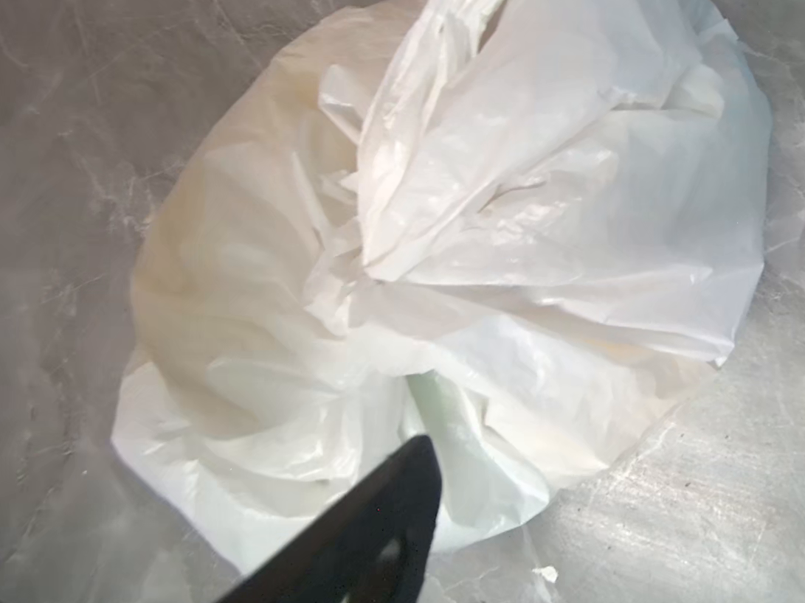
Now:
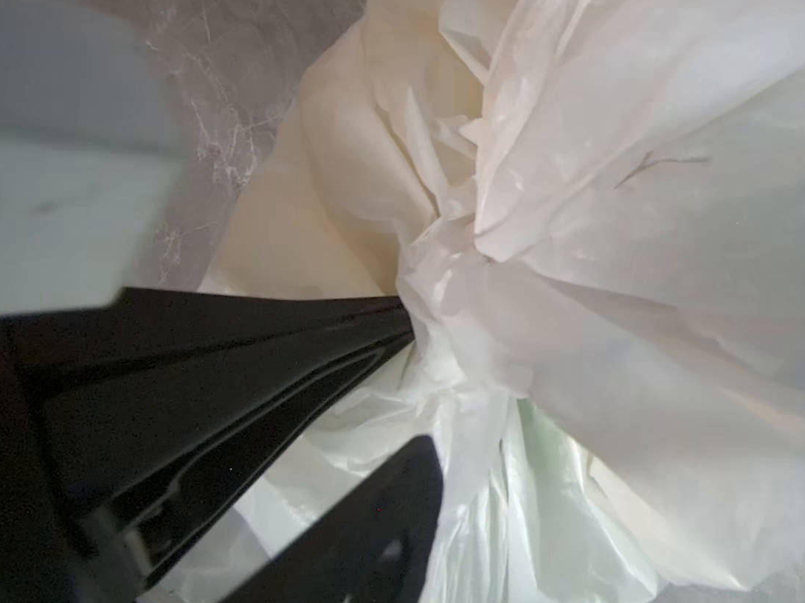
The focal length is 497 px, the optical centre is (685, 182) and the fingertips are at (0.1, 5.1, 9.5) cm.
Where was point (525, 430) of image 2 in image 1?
[420, 405]
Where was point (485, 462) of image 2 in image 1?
[390, 437]
